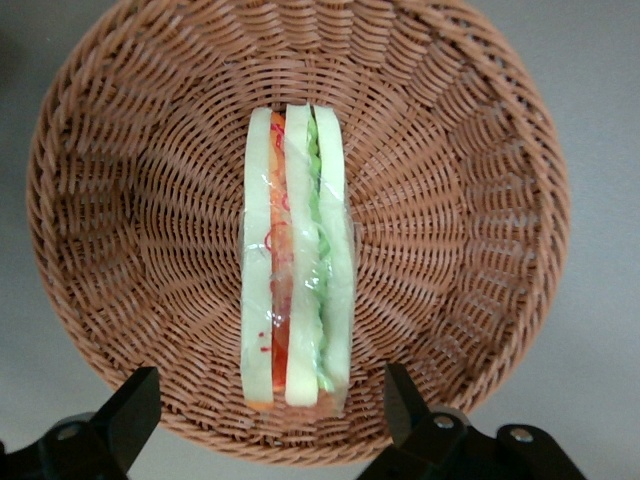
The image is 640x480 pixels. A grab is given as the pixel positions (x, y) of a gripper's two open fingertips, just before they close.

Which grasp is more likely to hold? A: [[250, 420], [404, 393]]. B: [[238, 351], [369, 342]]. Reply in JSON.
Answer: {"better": "B", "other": "slips"}

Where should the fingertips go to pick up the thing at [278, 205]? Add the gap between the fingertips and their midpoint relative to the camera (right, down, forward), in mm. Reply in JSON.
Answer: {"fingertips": [[199, 293], [397, 322]], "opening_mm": 88, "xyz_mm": [-11, 28, 172]}

